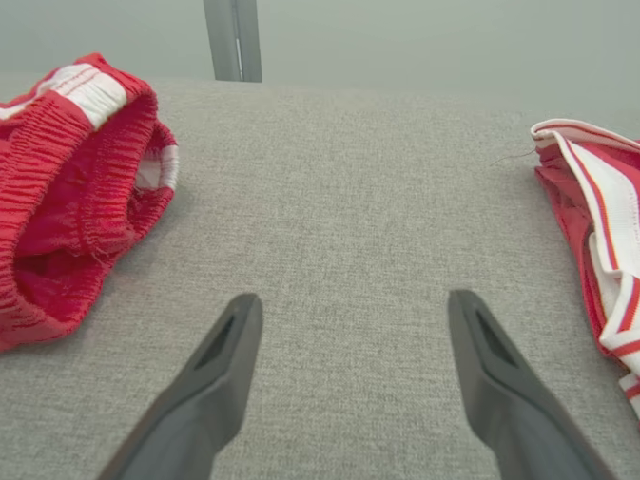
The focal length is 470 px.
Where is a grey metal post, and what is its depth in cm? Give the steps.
Pixel: (226, 4)
Edge pixels: (204, 6), (256, 2)
Apparent size = sqrt((256 - 204)^2 + (6 - 2)^2) = 52 px
True size ≈ 7.3 cm
Depth = focal length * true size / apparent size = 470 * 7.3 / 52 = 66.0 cm
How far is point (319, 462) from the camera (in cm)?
14.8
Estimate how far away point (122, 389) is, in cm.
16.3
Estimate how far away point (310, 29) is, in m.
0.664
